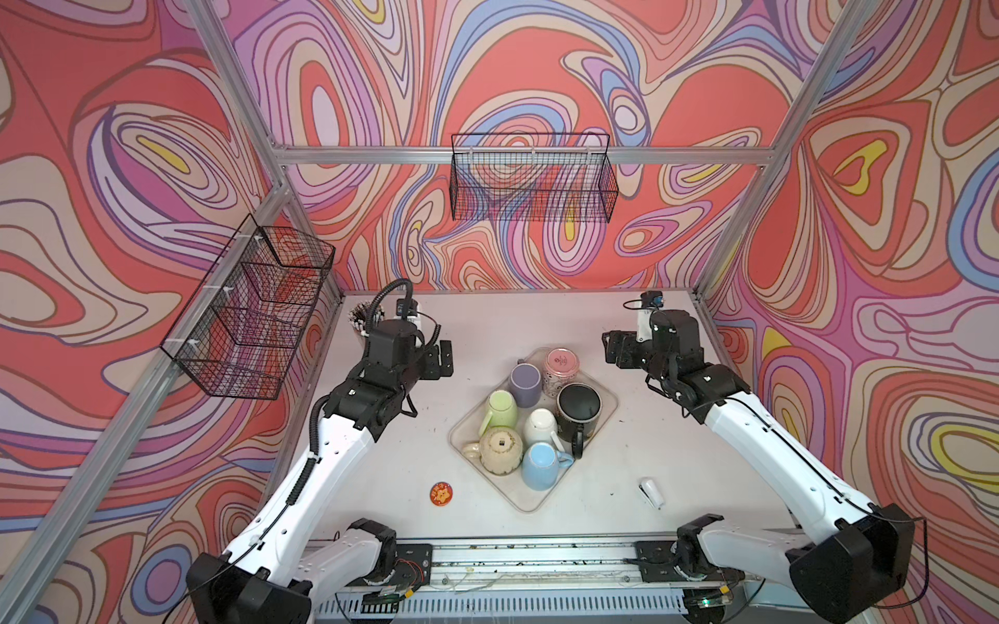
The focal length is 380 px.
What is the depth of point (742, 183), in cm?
99.0
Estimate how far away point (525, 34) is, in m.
0.756
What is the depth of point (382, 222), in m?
1.076
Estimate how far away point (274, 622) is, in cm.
38.3
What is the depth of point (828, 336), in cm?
78.3
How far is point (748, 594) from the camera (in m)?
0.700
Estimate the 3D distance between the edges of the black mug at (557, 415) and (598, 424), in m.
0.092
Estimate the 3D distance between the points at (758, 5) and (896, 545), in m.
0.900
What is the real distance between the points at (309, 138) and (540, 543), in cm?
104.4
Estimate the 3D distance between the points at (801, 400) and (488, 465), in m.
0.713
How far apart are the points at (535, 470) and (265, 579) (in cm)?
50.1
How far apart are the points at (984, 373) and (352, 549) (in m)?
0.940
